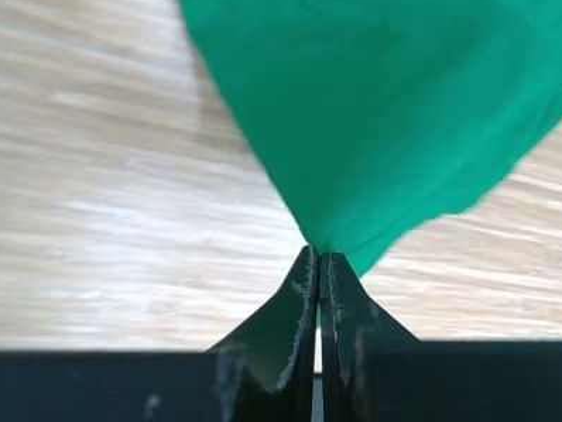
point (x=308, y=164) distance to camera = 0.263 metres
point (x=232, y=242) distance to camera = 0.267 metres
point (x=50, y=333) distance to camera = 0.255 metres
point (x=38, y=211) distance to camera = 0.238 metres
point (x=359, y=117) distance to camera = 0.262 metres
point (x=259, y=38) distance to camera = 0.239 metres
